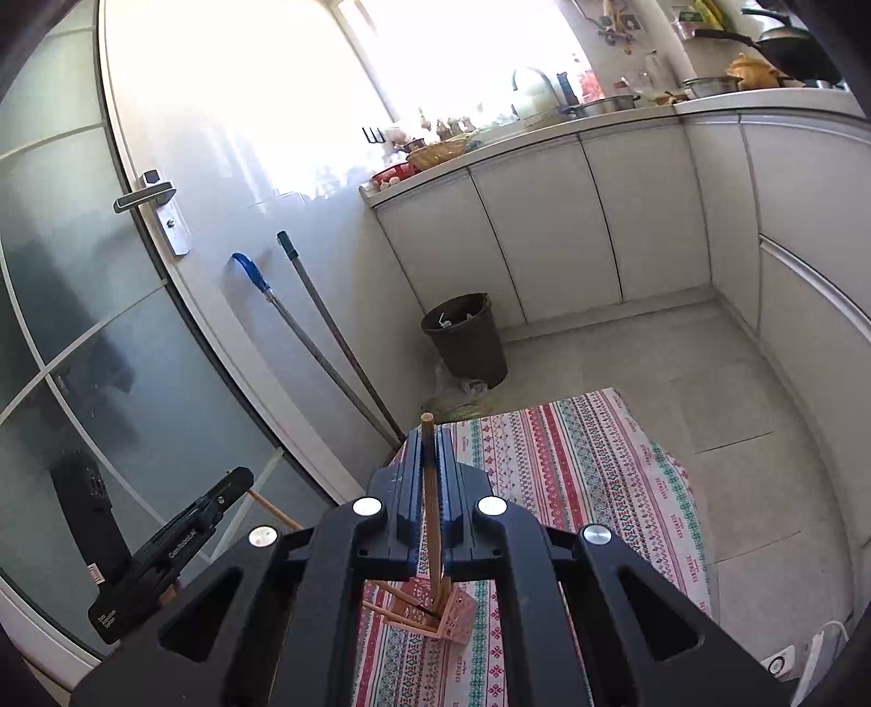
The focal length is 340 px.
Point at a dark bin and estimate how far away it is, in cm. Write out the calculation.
Location: (470, 347)
Edge pixels: (438, 351), (498, 336)
Apparent size = √((498 − 438)² + (351 − 336)²) = 62 px
True size ≈ 21.5 cm
Depth = focal length × true size ÷ apparent size = 340 × 21.5 ÷ 62 = 117.9 cm
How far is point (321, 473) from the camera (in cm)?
62.4
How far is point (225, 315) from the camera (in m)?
0.498
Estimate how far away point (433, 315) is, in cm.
123.4
